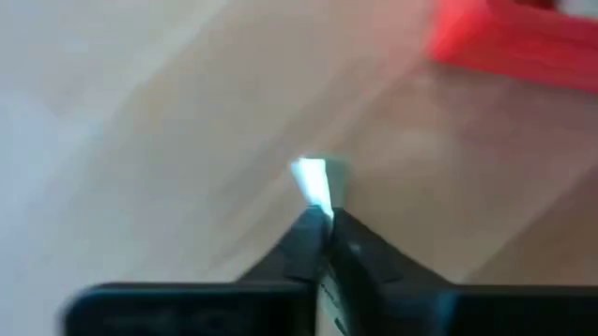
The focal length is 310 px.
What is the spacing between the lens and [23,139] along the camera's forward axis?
0.366ft

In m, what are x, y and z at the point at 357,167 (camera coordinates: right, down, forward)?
(0.021, 0.000, 0.111)

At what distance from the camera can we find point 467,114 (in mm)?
110

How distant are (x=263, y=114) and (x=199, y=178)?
0.108 ft

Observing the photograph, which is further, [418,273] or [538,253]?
[538,253]

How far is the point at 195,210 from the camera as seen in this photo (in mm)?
112

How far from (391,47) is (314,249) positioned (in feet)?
0.256

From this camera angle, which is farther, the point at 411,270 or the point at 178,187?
the point at 178,187

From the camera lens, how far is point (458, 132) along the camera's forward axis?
0.361ft

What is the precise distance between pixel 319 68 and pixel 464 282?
9.5 cm

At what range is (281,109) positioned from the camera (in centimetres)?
11.0

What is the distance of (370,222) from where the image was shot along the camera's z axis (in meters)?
0.111

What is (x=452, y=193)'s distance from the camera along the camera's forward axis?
0.111m

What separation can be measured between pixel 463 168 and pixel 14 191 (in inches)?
6.53

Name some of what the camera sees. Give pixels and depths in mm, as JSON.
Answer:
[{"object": "packet", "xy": [318, 203], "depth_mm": 110}]

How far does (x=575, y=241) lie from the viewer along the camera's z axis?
11.1cm

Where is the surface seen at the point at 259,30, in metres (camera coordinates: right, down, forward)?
(-0.014, -0.049, 0.109)
